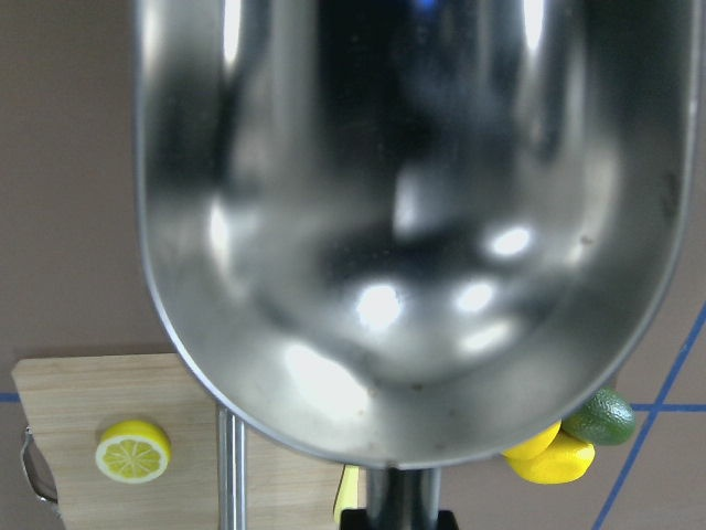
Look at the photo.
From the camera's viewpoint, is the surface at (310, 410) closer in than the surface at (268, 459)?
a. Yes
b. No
a
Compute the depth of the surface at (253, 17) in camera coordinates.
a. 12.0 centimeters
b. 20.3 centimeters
a
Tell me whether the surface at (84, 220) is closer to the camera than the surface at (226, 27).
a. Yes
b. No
b
